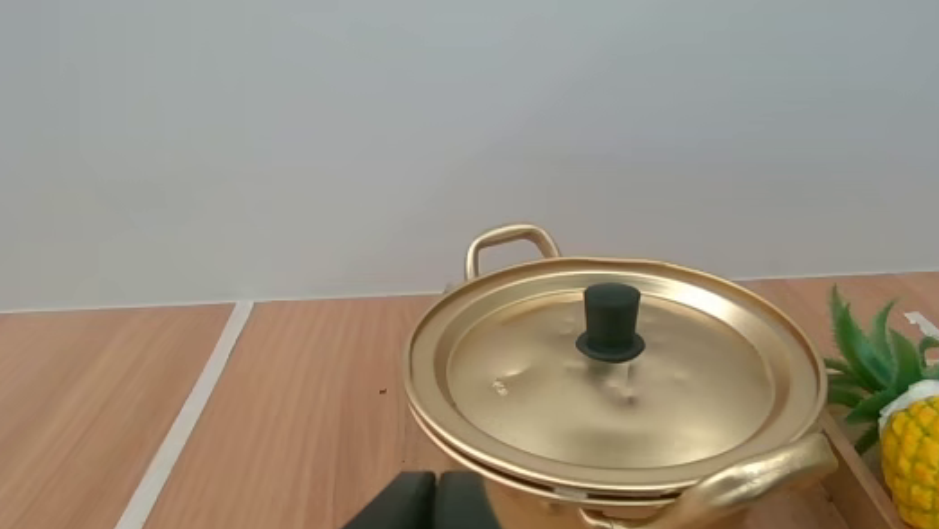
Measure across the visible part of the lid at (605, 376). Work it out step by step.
Physical size: about 16.5 cm
Edge pixels: (405, 362), (825, 392)
Size in the image = sqrt((825 - 405)^2 + (392 - 362)^2) = 421 px
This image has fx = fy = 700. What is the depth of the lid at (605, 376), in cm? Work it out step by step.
Distance from the camera = focal length * physical size / size in the image = 700 * 16.5 / 421 = 27.4 cm
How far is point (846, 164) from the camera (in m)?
0.470
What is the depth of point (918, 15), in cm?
42.3
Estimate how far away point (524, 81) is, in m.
0.428
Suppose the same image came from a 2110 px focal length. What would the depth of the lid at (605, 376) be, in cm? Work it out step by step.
Distance from the camera = focal length * physical size / size in the image = 2110 * 16.5 / 421 = 82.7 cm
